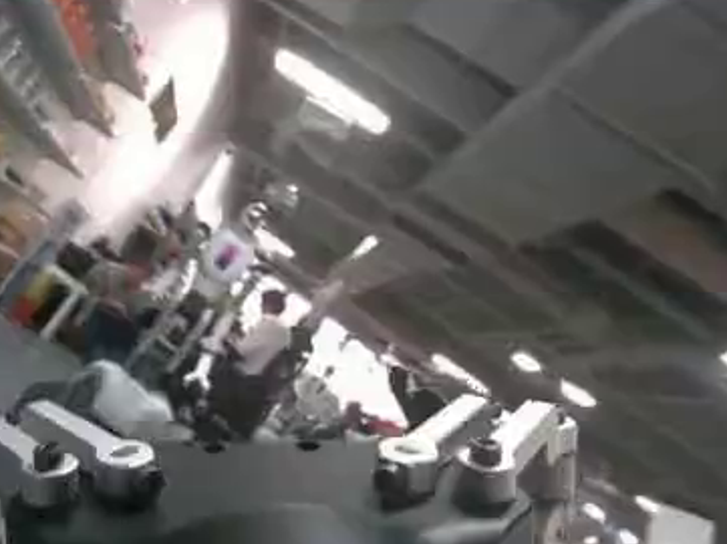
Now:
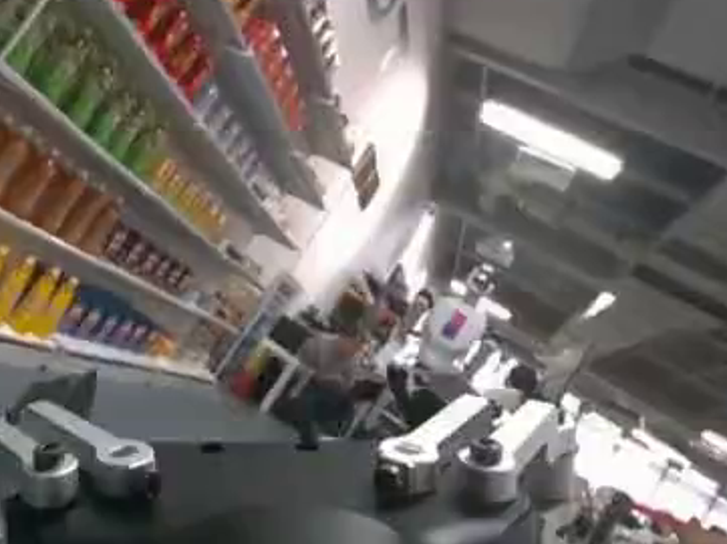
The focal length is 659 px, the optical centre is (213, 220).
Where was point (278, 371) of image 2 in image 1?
[62, 298]
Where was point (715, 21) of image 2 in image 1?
[469, 1]
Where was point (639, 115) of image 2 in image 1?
[405, 78]
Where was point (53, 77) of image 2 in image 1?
out of view
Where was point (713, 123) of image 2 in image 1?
[461, 92]
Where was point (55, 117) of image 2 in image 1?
out of view
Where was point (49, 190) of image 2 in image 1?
out of view
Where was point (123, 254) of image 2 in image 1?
out of view
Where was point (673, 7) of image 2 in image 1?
out of view
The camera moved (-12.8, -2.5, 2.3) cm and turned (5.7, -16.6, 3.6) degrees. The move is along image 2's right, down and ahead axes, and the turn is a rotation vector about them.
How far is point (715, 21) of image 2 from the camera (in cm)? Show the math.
In image 1: (469, 1)
Lens distortion: too large to triangulate
Depth ≈ 376.6 cm
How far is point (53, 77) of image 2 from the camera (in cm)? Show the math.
In image 1: out of view, so can't triangulate
Depth ≈ 163.8 cm
